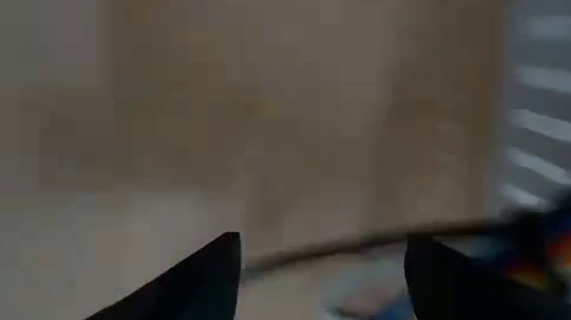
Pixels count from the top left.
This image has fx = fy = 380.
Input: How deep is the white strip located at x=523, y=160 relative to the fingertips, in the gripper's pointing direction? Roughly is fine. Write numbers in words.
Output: seven centimetres
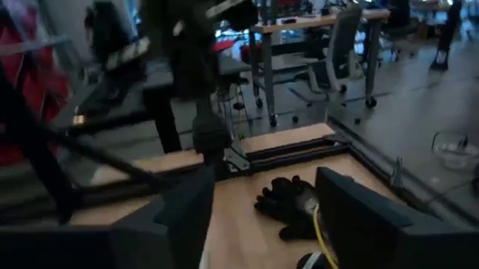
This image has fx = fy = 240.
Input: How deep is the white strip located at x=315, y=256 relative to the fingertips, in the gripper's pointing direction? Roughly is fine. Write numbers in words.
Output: nineteen centimetres
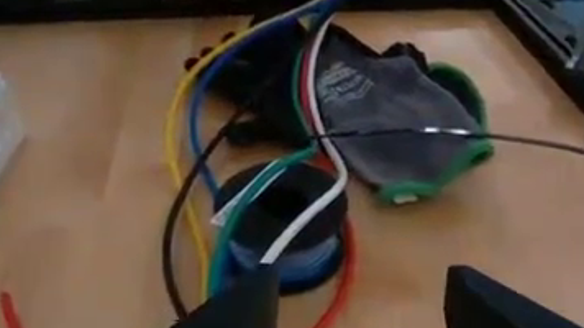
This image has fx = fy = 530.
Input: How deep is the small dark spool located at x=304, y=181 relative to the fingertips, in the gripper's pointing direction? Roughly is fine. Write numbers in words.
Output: eighteen centimetres
